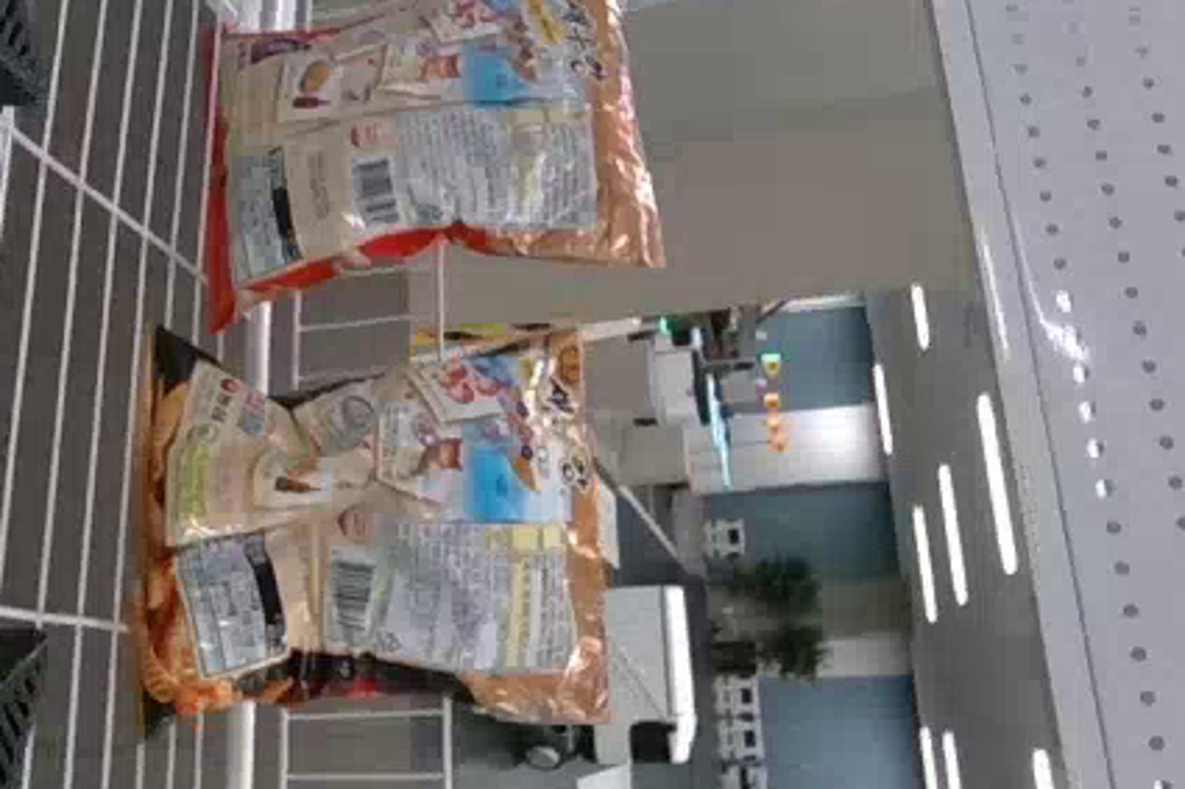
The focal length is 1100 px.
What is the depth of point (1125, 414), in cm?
44.3
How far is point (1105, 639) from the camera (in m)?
0.422
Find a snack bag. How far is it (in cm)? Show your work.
Location: (469, 118)
Endpoints: (212, 180), (632, 117)
Span in the image = sqrt((632 - 212)^2 + (180 - 117)^2) = 425 px
Physical span: about 19.8 cm
Distance from the camera = focal length * physical span / span in the image = 1100 * 19.8 / 425 = 51.2 cm
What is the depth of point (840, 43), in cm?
159.5
